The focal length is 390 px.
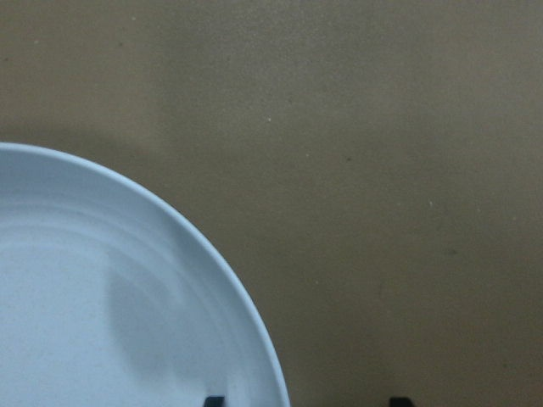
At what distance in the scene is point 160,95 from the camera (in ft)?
0.57

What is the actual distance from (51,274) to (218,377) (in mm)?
84

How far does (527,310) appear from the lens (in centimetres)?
16.4

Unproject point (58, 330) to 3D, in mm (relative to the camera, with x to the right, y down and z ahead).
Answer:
(-91, 55, 167)

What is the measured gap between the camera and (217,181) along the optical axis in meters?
0.17

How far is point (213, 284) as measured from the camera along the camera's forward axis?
0.15 m

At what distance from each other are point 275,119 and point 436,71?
0.236ft

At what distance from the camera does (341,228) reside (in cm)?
16.8

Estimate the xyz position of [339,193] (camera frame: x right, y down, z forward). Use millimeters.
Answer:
(29, -4, 168)

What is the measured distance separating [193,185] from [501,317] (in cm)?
14.2

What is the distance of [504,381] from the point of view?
0.536 feet

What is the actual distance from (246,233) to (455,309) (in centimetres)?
9.4

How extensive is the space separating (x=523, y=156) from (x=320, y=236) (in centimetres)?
9.2

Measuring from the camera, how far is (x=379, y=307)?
0.17 metres

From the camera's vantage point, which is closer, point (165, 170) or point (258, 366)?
point (258, 366)

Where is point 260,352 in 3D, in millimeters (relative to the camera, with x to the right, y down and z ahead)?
(-4, 55, 144)

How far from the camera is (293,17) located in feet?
0.56

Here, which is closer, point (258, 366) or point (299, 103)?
point (258, 366)

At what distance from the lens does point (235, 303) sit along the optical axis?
147 mm

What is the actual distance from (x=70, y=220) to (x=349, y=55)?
0.14 metres
